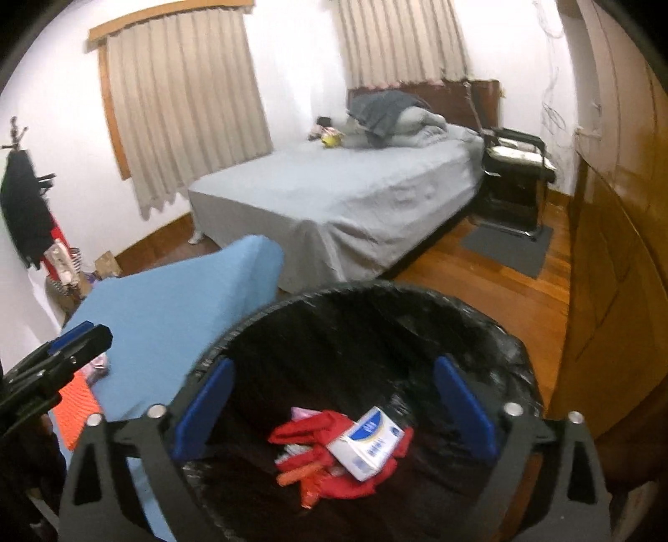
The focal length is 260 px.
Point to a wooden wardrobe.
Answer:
(617, 249)

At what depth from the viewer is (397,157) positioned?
3.884ft

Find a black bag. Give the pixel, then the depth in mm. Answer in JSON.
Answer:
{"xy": [375, 292], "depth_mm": 313}

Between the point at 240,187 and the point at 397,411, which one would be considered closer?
the point at 397,411

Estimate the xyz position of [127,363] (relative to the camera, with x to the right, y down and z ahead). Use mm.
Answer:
(-322, 124, 287)

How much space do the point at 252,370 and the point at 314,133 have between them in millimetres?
3197

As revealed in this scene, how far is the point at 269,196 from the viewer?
959mm

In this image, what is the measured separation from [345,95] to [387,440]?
3.316m

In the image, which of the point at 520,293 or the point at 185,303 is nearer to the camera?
the point at 185,303

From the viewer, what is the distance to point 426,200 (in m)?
1.078

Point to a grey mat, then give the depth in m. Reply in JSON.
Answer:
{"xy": [509, 246], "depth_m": 1.187}

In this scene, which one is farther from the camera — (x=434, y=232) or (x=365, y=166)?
(x=434, y=232)

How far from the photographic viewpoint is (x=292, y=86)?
239.8 cm

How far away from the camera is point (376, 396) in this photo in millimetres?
337

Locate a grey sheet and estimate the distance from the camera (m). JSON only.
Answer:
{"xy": [334, 200], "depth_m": 0.777}

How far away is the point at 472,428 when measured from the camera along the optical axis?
0.067 m

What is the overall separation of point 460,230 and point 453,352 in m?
1.345

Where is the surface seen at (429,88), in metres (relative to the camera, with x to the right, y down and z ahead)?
(0.882, -1.827, 1.751)

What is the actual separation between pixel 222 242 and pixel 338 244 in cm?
112.4

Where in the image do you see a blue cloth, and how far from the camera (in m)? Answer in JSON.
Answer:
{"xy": [175, 316], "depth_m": 0.358}

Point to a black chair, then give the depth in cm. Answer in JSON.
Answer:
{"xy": [518, 175], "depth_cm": 105.6}

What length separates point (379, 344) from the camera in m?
0.334

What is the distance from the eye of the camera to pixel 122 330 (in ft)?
1.155
